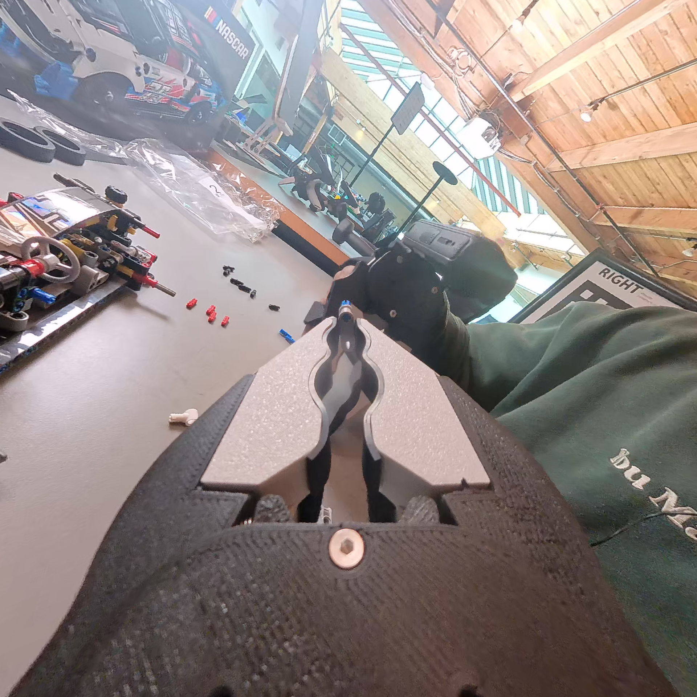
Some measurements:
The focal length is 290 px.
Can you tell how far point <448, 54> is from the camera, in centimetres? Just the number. 396.2
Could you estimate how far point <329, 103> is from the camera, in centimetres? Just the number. 482.3
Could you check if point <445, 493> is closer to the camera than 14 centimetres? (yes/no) Yes.
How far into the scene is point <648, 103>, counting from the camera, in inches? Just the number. 115.9
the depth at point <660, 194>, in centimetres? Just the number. 363.1
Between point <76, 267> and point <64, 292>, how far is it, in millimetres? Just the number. 56
